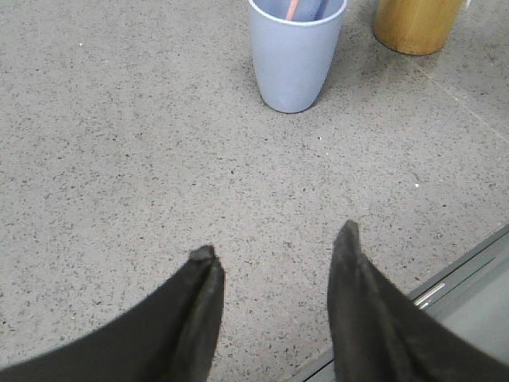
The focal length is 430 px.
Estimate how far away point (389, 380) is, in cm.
7.6
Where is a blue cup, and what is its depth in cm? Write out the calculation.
Location: (293, 51)
Opposite edges: (297, 9), (297, 111)
Span in pixels = 111 - 9 = 102 px
True span ≈ 8.8 cm
Distance from the camera = focal length × true span / span in pixels = 430 × 8.8 / 102 = 37.1 cm
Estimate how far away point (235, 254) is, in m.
0.320
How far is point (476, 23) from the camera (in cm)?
51.3
